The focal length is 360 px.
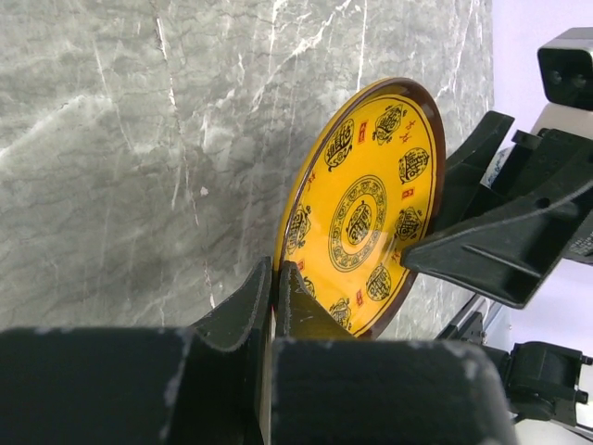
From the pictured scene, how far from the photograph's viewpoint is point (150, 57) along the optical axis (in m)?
0.19

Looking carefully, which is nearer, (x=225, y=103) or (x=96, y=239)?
(x=96, y=239)

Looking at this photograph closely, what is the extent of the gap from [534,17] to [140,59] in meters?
0.67

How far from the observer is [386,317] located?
0.23 metres

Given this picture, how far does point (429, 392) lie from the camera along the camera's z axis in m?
0.03

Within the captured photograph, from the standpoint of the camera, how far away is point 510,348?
2.534ft

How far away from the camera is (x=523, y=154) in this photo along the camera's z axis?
0.25 meters

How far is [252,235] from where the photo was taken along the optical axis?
0.25 metres

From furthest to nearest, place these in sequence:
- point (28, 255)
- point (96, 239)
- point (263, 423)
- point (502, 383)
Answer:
point (502, 383) > point (96, 239) > point (28, 255) > point (263, 423)

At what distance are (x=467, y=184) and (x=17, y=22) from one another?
27.2 cm

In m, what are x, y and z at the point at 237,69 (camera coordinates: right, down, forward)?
(-0.037, -0.101, 0.235)

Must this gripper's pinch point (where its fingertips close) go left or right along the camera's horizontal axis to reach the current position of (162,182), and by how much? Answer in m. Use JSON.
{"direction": "left", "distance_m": 0.068}

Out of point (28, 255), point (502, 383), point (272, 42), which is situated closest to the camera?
point (28, 255)

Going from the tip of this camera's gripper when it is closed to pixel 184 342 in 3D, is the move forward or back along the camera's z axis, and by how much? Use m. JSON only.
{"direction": "back", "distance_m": 0.114}

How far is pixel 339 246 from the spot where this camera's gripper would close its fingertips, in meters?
0.05

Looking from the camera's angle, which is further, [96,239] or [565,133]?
[565,133]

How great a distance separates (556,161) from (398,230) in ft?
0.34

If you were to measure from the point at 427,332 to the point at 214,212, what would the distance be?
0.36m

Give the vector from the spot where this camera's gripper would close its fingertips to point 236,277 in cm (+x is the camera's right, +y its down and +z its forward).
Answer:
(-3.3, 1.8, 9.3)

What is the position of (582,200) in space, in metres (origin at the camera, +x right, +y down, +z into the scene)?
(0.154, -0.013, 0.192)

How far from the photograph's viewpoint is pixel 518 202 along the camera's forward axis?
0.20 metres

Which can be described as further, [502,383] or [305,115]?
[502,383]

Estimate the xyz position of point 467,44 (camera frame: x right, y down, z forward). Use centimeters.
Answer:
(24.7, -25.8, 51.4)

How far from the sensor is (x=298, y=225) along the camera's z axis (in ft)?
0.52

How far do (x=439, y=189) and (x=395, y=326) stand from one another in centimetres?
21.8

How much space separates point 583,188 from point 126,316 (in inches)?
9.72

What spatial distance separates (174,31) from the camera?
202 mm
